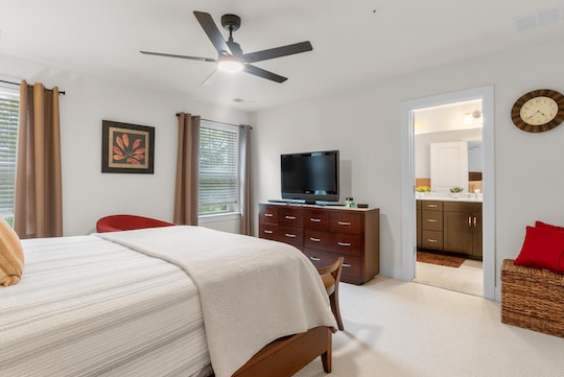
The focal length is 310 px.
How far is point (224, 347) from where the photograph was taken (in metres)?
1.38

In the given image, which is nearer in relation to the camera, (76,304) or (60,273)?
(76,304)

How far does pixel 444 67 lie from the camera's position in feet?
11.6

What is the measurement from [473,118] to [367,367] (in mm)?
4732

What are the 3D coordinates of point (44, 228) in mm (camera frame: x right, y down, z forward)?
(-2552, 425, 3238)

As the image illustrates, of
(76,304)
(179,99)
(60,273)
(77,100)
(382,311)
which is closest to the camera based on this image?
(76,304)

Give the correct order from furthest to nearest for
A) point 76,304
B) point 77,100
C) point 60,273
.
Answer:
1. point 77,100
2. point 60,273
3. point 76,304

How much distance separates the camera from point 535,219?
302 centimetres

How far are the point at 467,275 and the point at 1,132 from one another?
5.69 m

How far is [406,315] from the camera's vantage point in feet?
9.46

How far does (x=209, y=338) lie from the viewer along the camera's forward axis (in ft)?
4.43

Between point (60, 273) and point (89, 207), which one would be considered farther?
point (89, 207)

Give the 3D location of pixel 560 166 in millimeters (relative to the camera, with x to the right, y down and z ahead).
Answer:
(2593, -206, 2895)

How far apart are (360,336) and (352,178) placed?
231cm

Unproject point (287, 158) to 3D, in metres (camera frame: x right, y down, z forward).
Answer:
(0.09, -0.48, 4.80)

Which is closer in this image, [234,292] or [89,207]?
[234,292]

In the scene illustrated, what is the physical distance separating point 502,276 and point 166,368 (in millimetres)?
2767

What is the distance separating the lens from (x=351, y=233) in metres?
3.79

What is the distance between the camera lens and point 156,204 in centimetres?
431

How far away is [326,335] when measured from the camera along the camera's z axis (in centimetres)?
200

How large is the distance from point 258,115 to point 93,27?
3.17 m

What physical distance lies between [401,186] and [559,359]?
2122 mm

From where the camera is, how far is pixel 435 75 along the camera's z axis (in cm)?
359
